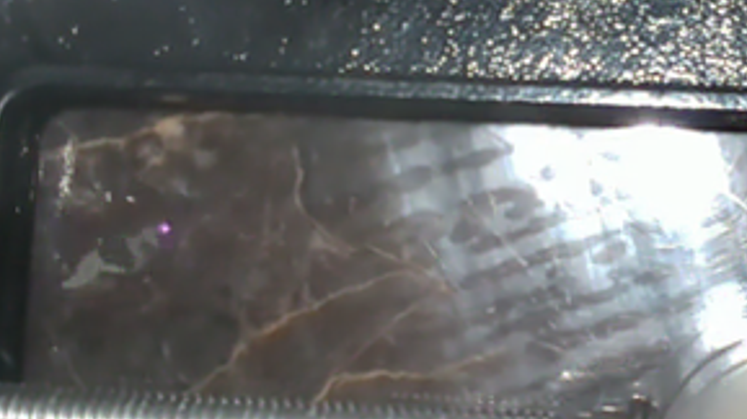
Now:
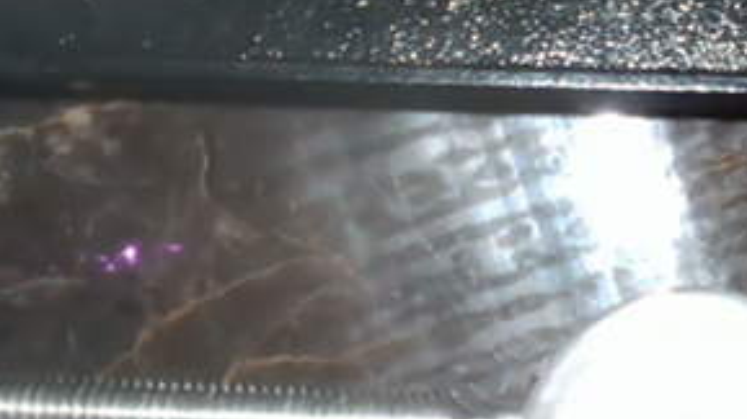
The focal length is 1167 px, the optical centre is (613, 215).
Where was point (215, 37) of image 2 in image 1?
[311, 50]
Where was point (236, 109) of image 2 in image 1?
[330, 122]
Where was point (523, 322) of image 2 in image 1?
[618, 339]
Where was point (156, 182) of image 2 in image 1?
[250, 195]
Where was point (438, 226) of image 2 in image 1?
[532, 242]
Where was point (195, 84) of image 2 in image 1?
[290, 97]
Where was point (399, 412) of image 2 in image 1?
out of view
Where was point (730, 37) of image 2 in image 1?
out of view
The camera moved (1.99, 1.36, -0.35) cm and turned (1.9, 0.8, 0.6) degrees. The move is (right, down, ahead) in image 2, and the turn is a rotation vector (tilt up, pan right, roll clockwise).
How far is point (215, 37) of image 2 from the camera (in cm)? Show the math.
In image 1: (311, 50)
Lens distortion: small
Corrected for the turn = (311, 50) rotated by (-1.9, -0.8, -0.6) degrees = (293, 92)
Parallax in x = 293 - 215 = 78 px
Pixels from centre = 293 - 613 = -320 px
Depth = (focal length * move right - pixels from centre * move ahead) / parallax = (1167 * 1.99 - (-320) * (-0.35)) / 78 = (2322.33 - 112) / 78 = 2210.33 / 78 = 28.3 cm
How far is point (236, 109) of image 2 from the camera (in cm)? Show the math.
In image 1: (330, 122)
Lens distortion: small
Corrected for the turn = (330, 122) rotated by (-1.9, -0.8, -0.6) degrees = (313, 164)
Parallax in x = 313 - 236 = 77 px
Pixels from centre = 313 - 613 = -300 px
Depth = (focal length * move right - pixels from centre * move ahead) / parallax = (1167 * 1.99 - (-300) * (-0.35)) / 77 = (2322.33 - 105) / 77 = 2217.33 / 77 = 28.8 cm
